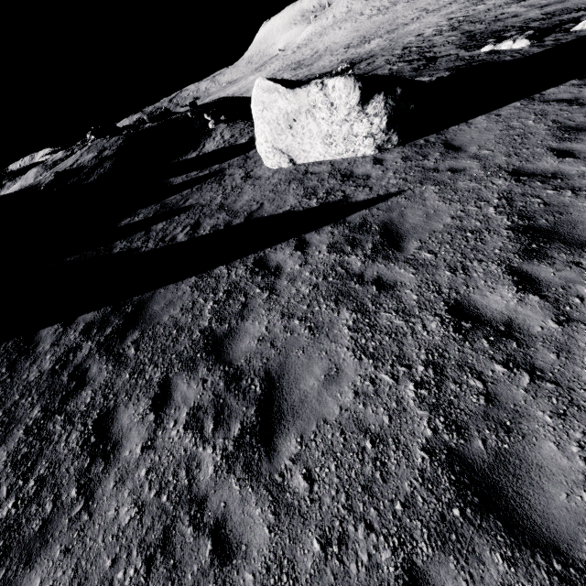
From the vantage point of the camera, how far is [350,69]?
25.0 m

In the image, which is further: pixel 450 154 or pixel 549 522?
pixel 450 154

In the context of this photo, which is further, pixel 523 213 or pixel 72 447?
pixel 523 213

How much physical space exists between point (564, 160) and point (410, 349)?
18.4 feet

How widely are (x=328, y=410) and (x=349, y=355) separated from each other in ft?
2.82

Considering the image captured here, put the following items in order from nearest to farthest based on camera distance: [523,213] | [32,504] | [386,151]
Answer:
1. [32,504]
2. [523,213]
3. [386,151]

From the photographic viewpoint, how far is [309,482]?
3283mm

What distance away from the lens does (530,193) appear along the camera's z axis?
561 centimetres

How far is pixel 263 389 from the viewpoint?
4.31 meters

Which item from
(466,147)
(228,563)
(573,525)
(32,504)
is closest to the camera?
(573,525)

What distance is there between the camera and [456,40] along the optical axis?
18844mm

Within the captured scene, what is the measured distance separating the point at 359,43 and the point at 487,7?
69.1 ft

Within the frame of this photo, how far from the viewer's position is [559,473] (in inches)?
107

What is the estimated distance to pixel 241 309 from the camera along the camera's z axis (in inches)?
226

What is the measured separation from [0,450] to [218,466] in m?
4.18

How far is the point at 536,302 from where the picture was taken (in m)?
3.99

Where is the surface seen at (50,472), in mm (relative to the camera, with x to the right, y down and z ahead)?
(-3607, 2679, 4363)

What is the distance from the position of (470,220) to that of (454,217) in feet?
0.95

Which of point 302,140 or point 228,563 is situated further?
point 302,140

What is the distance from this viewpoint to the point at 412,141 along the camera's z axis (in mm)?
8930

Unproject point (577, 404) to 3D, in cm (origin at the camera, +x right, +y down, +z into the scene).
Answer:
(297, 116, 306)

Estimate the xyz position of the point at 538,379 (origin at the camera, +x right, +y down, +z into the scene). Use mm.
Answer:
(2793, 983, 3328)

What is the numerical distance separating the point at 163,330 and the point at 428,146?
27.8 feet
